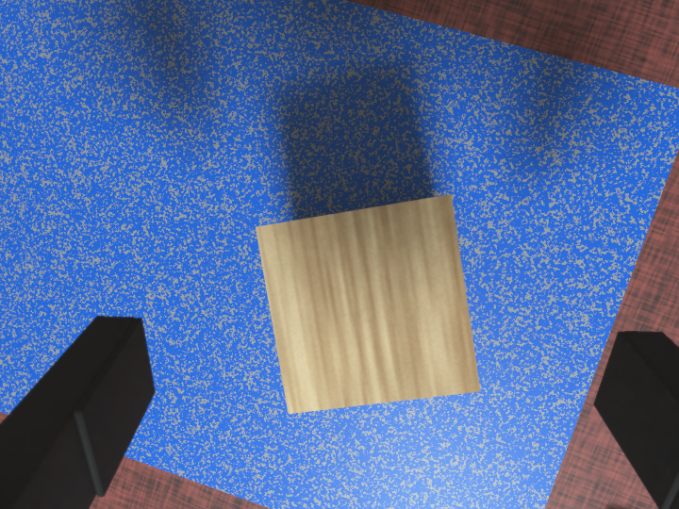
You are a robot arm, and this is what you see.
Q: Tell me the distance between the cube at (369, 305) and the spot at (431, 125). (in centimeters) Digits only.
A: 8.6
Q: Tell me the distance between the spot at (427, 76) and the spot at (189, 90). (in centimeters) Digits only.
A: 9.6
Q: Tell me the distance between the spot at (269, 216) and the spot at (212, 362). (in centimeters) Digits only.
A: 6.7
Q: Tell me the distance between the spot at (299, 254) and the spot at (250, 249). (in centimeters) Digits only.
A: 6.6
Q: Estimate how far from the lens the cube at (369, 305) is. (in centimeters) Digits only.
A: 14.4
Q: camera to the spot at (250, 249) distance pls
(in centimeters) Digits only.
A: 20.6
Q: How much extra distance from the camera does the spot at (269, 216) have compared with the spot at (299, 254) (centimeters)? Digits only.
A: 5.9
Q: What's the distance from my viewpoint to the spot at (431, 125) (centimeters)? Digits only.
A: 19.4
